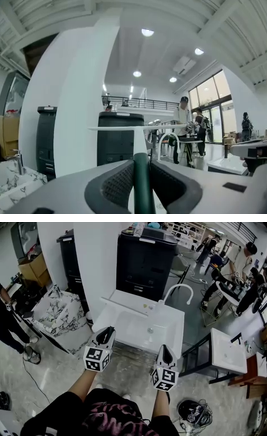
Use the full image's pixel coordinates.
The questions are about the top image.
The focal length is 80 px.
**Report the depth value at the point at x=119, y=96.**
658.3 cm

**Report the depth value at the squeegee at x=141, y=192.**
6.4 cm

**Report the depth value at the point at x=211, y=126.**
388.9 cm

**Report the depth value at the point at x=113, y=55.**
490.7 cm

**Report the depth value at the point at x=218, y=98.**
359.1 cm

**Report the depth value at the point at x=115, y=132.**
81.2 cm

